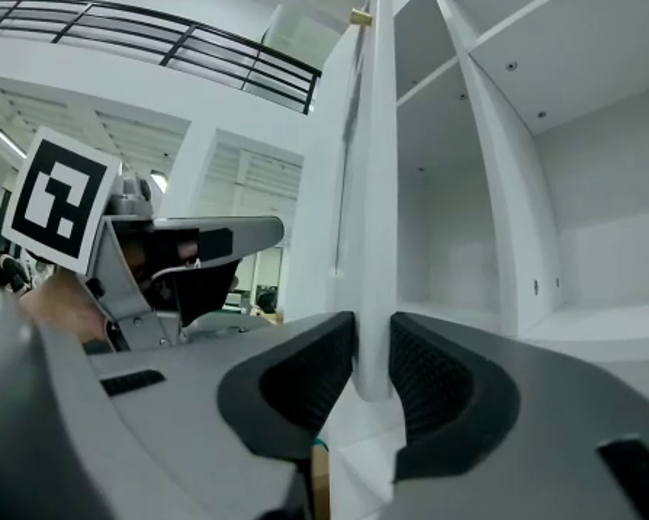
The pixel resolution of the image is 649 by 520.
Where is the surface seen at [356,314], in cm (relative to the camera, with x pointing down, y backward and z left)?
(2.9, -11.6, -1.6)

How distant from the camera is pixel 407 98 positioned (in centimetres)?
24.6

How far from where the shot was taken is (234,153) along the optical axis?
6.999 ft

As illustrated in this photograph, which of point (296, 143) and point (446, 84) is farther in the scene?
point (296, 143)

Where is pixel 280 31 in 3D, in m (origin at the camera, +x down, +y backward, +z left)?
(-3.349, -2.270, 0.886)

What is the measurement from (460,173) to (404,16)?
40.2 centimetres

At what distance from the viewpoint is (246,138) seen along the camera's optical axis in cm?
163.2

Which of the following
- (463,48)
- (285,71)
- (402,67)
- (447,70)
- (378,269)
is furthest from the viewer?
(285,71)

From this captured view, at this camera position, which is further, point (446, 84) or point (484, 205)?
point (484, 205)

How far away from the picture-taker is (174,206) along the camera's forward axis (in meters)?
1.427

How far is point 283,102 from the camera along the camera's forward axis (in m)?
1.953

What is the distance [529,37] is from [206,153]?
6.178 ft

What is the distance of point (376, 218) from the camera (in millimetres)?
112

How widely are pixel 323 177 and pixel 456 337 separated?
135.6 centimetres

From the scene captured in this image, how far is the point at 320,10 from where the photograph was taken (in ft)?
6.344

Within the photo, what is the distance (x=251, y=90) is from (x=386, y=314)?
260.7 cm

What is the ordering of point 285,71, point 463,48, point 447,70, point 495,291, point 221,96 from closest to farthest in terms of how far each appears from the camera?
point 463,48 < point 447,70 < point 495,291 < point 221,96 < point 285,71

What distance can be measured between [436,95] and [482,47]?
3.80 inches

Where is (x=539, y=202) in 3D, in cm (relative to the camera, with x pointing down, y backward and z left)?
(-5.9, -18.8, -26.7)

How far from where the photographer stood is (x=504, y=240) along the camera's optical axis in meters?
0.132

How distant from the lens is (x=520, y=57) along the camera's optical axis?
0.396 feet

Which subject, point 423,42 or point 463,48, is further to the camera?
point 423,42

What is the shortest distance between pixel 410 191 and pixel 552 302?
368mm
